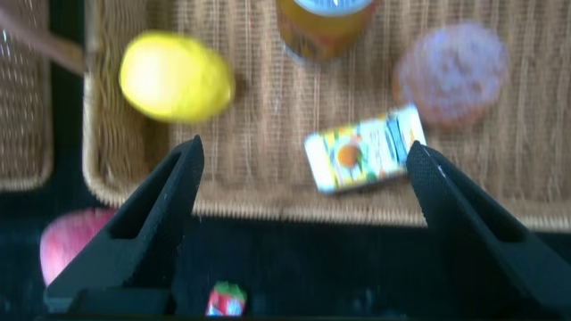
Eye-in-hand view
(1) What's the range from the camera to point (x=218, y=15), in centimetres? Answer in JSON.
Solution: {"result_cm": 24.6}
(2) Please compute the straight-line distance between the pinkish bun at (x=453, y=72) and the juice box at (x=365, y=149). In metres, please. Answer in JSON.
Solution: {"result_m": 0.072}
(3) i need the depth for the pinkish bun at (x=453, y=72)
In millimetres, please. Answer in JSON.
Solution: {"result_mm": 182}
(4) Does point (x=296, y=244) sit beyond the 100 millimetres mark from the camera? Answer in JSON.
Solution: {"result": true}
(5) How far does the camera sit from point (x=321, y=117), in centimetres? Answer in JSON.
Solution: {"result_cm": 24.6}
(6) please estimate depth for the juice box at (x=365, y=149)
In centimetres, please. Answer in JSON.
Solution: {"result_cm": 20.1}
